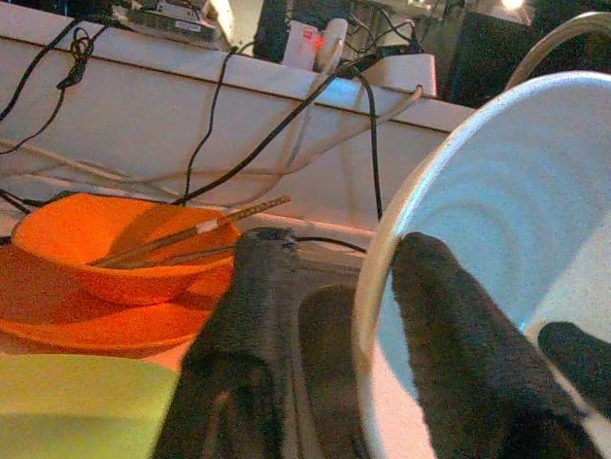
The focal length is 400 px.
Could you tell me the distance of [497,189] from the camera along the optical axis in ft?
0.484

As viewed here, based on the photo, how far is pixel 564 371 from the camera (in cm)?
14.4

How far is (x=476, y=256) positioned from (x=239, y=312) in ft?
0.397

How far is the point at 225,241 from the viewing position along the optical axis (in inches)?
15.76

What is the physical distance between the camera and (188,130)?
496 millimetres

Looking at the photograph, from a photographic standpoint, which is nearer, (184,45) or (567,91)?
(567,91)

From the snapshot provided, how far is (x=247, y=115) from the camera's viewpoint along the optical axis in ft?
1.627

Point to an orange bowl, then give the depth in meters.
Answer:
[114, 240], 0.398 meters

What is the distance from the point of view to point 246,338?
0.061m

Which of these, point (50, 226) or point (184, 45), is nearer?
point (50, 226)

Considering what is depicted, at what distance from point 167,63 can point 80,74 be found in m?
0.098

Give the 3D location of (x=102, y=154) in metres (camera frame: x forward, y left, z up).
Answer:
(0.498, 0.260, 0.096)

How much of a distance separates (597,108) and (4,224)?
1.734 feet

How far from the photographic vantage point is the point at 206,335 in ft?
0.208

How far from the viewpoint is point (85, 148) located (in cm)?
49.4

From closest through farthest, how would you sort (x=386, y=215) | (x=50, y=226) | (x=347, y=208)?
(x=386, y=215) < (x=50, y=226) < (x=347, y=208)

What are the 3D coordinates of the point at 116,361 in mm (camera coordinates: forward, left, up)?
(257, 125, -87)

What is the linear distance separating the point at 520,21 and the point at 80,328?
0.707 meters
